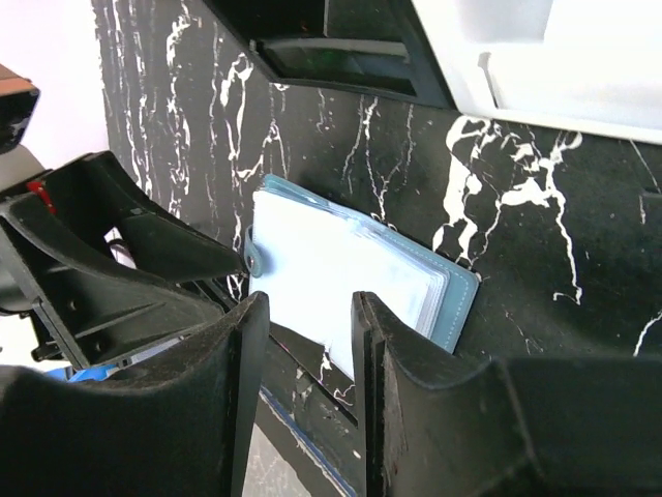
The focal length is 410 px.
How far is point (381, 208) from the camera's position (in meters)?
0.224

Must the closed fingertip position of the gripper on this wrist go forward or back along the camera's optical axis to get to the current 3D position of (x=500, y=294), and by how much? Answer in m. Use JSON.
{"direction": "forward", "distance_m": 0.033}

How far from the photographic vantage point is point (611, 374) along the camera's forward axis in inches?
1.34

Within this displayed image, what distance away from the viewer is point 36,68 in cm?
52.9

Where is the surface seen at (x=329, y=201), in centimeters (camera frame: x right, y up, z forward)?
(-0.1, 3.2, 25.4)

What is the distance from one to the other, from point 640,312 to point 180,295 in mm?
215

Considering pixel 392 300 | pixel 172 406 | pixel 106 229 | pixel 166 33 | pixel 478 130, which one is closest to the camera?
pixel 172 406

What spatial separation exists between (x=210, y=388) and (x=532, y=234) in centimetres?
14.4

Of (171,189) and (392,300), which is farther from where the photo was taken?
(171,189)

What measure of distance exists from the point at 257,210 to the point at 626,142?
194 millimetres

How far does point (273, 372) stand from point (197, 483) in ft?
1.022

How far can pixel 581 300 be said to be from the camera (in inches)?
6.17

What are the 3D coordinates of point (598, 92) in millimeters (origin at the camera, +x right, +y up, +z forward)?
(69, 41, 104)

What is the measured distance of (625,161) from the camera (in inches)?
5.36

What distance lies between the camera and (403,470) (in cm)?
7.1

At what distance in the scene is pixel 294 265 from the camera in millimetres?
264

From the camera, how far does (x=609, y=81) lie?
10.0 centimetres

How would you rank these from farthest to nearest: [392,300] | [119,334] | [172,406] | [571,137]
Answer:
[119,334]
[392,300]
[571,137]
[172,406]

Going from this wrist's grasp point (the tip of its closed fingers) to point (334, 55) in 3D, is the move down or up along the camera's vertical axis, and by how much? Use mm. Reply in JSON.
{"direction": "up", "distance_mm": 97}

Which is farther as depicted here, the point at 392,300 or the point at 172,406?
the point at 392,300

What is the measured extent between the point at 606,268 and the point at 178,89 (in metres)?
0.375

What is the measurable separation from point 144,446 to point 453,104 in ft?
0.446

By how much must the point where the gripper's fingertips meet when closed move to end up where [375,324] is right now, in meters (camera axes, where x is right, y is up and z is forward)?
(0.019, -0.002, -0.044)

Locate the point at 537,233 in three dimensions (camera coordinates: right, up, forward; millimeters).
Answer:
(83, 8, 164)

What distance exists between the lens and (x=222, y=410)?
0.078m

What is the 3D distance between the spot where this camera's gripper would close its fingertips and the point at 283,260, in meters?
0.119

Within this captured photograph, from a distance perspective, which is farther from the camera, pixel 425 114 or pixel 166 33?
pixel 166 33
